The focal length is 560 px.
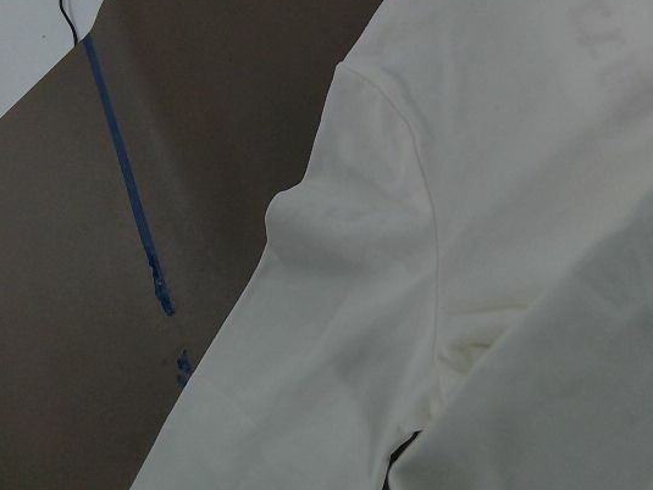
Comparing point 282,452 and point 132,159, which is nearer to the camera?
point 282,452

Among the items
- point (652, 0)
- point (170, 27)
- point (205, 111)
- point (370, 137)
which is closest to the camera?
point (652, 0)

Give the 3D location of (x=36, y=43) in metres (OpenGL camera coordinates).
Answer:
(-0.354, 0.247, -0.700)

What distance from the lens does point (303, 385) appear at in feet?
1.13

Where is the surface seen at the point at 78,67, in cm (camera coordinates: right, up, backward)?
(-20.8, 15.0, -48.3)

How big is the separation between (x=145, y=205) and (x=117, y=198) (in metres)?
0.03

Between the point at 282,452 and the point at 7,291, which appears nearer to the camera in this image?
the point at 282,452

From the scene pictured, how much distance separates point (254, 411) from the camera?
1.181ft

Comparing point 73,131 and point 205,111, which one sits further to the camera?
point 73,131

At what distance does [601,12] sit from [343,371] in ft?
0.77

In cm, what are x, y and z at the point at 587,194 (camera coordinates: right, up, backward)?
(12.6, 2.5, -26.8)

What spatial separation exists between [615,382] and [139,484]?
32.7 cm

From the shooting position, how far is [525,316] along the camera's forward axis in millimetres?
209

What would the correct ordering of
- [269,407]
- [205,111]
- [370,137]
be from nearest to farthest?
[370,137], [269,407], [205,111]

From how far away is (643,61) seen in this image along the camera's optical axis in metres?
0.26

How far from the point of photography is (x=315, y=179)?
351mm

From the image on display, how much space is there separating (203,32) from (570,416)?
13.73 inches

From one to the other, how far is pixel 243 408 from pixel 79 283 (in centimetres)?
18.6

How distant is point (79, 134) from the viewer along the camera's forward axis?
1.556 ft

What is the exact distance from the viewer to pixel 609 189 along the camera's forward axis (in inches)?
10.33

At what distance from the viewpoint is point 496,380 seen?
20.3cm

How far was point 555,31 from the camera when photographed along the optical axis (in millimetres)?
283

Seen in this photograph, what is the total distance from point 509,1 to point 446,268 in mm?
148
